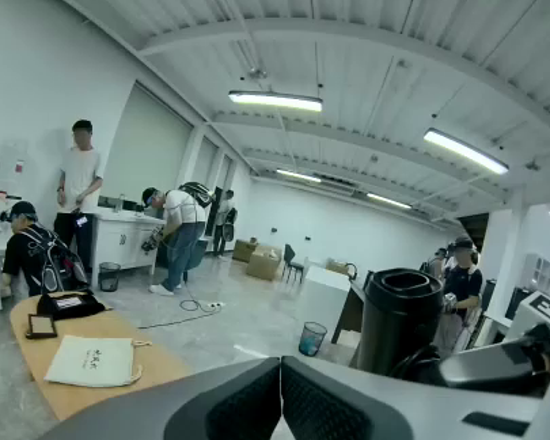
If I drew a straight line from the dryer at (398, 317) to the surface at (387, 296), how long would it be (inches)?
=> about 0.8 inches
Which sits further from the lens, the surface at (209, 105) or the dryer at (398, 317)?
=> the surface at (209, 105)
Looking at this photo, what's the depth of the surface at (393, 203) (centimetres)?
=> about 474.0 centimetres
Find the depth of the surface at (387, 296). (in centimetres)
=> about 15.6 centimetres
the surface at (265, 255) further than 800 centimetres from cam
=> no
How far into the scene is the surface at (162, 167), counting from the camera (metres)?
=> about 3.215 metres
